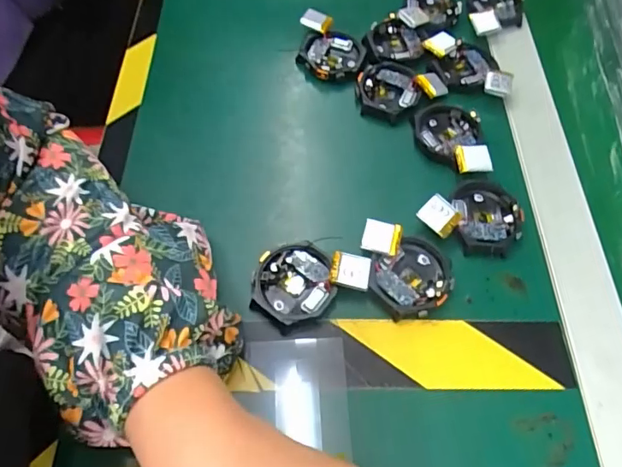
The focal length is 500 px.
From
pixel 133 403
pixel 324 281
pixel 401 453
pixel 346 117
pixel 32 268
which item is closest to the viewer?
pixel 133 403

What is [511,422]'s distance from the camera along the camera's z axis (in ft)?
0.914

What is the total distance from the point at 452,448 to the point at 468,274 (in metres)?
0.102

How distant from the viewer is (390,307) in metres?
0.298

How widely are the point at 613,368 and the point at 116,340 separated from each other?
0.272 metres

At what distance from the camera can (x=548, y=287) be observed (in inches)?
12.46

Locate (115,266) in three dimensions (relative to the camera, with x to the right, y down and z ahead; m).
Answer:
(-0.092, 0.015, 0.240)

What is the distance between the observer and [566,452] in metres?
0.272

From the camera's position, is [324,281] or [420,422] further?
[324,281]

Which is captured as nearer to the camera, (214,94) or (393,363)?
(393,363)

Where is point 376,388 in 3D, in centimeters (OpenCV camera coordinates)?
(3.7, 8.7, 28.5)

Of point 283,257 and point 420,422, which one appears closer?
point 420,422

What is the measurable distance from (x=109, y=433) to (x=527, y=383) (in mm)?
222

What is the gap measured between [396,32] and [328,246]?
226 mm

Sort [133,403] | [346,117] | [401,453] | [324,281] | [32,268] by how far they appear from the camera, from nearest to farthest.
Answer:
[133,403] < [32,268] < [401,453] < [324,281] < [346,117]

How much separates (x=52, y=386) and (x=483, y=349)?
0.225 metres

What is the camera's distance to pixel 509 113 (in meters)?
0.383

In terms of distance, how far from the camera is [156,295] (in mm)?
224

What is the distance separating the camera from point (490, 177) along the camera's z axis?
1.130 ft

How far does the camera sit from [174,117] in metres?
0.392

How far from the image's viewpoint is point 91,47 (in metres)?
0.648

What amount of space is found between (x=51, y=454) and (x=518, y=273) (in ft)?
0.932

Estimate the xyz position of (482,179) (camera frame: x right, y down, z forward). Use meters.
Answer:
(0.120, -0.038, 0.345)
